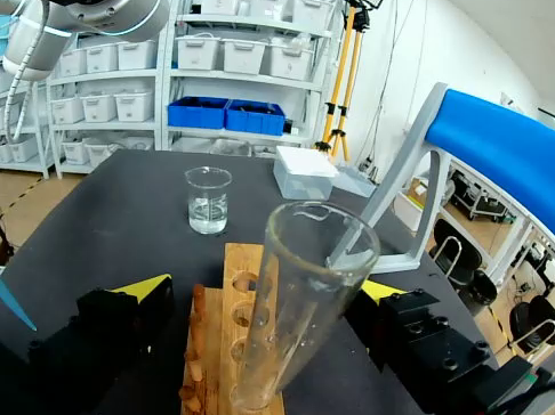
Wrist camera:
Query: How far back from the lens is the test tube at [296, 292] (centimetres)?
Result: 6.4
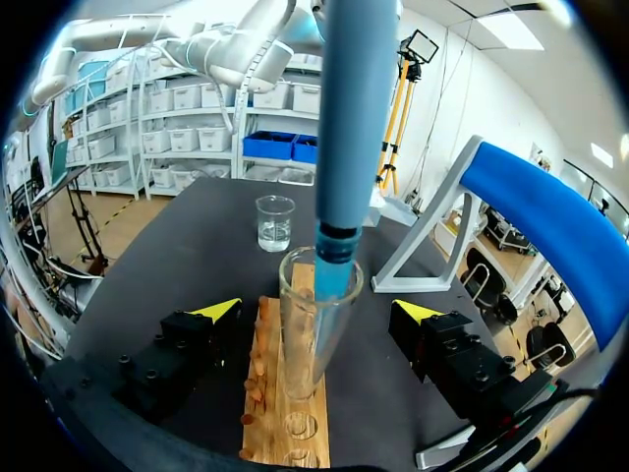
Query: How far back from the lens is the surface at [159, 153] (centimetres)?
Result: 150.4
